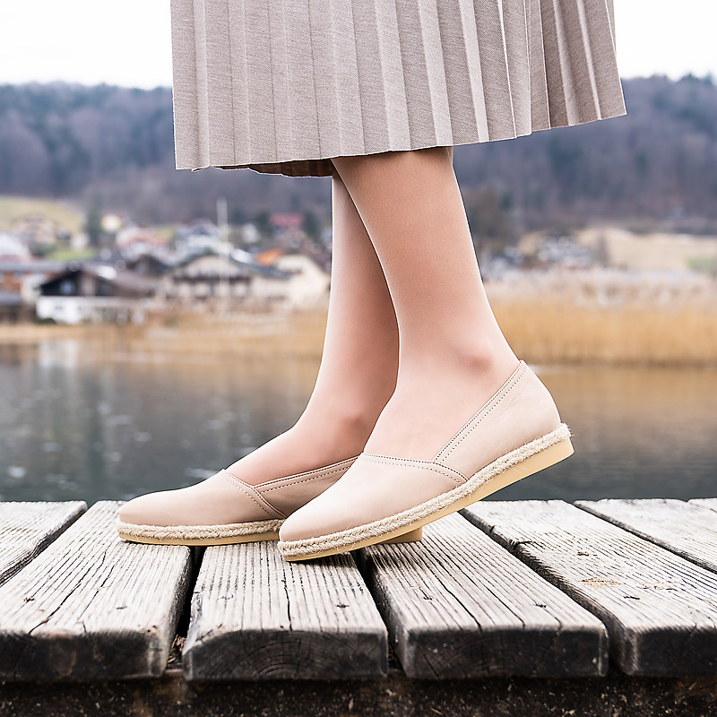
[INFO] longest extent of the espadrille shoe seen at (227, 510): 0.250 m
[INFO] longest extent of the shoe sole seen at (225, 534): 0.250 m
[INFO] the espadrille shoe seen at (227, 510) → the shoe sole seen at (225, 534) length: 0.020 m
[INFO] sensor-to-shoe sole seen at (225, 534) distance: 1.025 m
